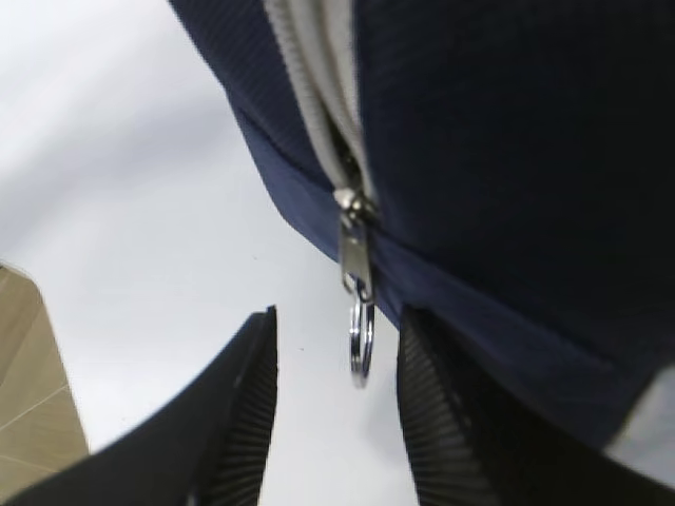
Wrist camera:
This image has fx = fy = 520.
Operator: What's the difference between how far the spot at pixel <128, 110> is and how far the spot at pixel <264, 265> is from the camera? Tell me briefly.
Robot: Something like 0.069 m.
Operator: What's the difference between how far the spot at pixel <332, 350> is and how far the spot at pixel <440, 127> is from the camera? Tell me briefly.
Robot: Something like 0.138 m.
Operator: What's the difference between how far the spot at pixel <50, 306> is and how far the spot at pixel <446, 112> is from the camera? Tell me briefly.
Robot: Something like 0.166 m.
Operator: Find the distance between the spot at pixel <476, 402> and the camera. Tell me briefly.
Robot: Its depth is about 0.079 m.
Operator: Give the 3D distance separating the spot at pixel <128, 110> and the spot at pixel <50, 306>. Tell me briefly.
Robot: approx 0.118 m
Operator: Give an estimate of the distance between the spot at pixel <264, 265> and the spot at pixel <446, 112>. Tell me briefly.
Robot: Approximately 0.166 m.
